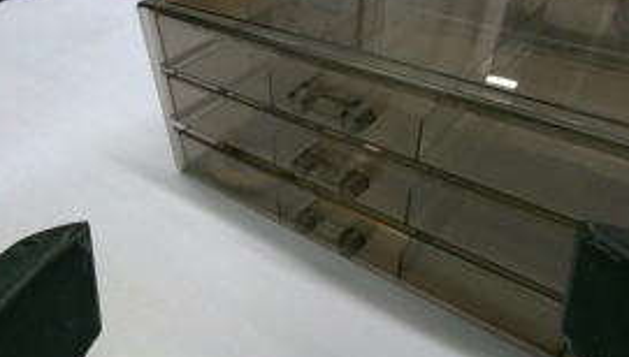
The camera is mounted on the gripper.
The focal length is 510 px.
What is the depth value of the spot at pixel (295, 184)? About 24.5 centimetres from the camera.
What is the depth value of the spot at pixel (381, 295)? About 23.3 centimetres from the camera.
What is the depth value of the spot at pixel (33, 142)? About 34.2 centimetres from the camera.
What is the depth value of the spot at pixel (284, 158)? About 24.1 centimetres from the camera.
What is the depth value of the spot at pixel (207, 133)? About 26.9 centimetres from the camera.
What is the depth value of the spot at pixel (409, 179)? About 20.2 centimetres from the camera.
